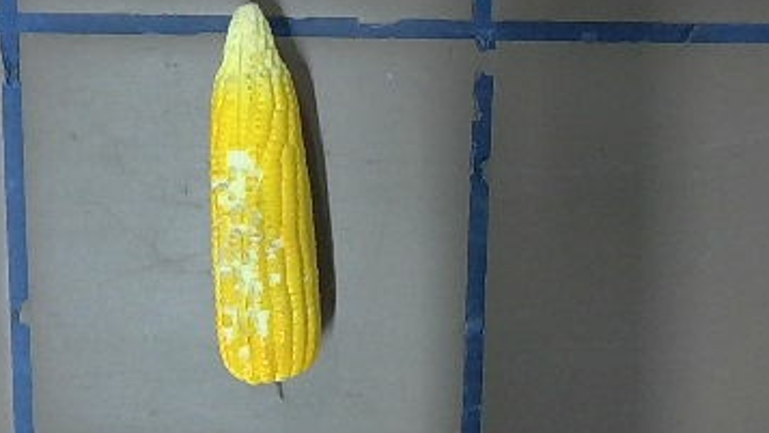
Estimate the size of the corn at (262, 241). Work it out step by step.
Physical size ~ 18.2 cm
Edge pixels: (247, 5), (272, 381)
Size in pixels = sqrt((272 - 247)**2 + (381 - 5)**2) = 377 px
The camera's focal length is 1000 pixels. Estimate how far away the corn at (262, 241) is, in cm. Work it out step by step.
Depth = focal length * physical size / size in pixels = 1000 * 18.2 / 377 = 48.3 cm
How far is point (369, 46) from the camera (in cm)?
50.2
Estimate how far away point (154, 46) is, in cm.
50.3
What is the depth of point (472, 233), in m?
0.517
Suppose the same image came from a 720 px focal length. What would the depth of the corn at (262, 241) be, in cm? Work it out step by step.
Depth = focal length * physical size / size in pixels = 720 * 18.2 / 377 = 34.8 cm
